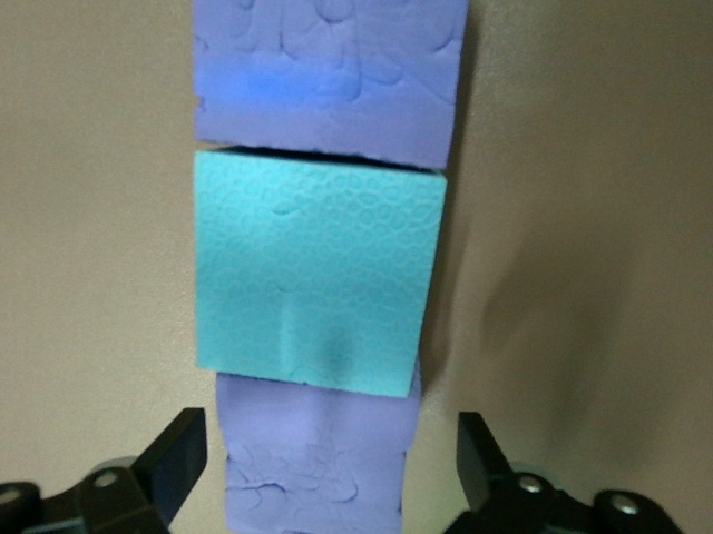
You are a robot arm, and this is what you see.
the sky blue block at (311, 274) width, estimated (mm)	60
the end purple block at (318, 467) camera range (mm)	133
